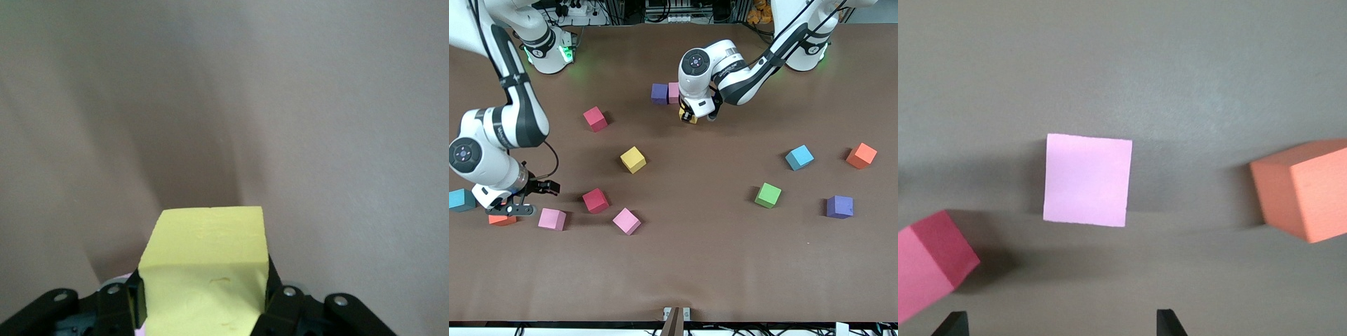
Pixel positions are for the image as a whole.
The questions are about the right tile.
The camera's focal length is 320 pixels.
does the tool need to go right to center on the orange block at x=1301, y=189 Yes.
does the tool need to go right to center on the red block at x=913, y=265 No.
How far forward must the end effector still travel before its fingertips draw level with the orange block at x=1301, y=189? 2.5 in.
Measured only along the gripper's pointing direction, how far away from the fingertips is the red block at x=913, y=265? 3.1 in.
